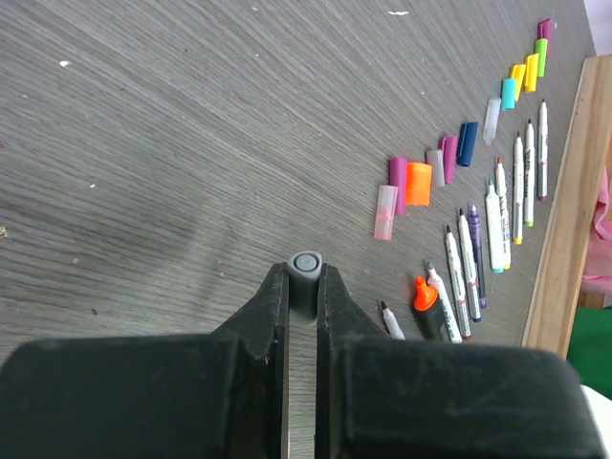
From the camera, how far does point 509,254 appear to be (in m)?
0.43

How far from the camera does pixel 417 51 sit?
0.28 metres

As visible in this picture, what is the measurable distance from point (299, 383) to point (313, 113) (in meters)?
0.17

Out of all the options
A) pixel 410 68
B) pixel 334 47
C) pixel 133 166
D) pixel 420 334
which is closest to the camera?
pixel 133 166

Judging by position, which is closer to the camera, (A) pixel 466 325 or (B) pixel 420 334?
(B) pixel 420 334

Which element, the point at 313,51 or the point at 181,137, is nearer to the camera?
the point at 181,137

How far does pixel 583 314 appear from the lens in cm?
56.6

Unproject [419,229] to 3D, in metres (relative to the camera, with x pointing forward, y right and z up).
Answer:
(0.313, 0.094, 0.001)

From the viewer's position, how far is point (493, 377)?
3.2cm

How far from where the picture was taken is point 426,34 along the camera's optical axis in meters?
0.29

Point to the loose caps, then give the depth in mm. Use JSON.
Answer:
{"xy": [418, 184], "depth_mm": 281}

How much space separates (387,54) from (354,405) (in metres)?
0.27

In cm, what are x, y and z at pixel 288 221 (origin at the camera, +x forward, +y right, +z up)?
(21.6, -1.0, 0.6)

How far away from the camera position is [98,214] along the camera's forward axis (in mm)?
149

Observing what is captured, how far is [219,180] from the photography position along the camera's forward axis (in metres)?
0.18

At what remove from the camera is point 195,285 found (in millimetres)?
182

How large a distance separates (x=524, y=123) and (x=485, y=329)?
0.25 m

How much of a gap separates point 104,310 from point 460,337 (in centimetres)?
32.3

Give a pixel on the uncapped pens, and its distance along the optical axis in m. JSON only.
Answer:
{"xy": [517, 186], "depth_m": 0.438}
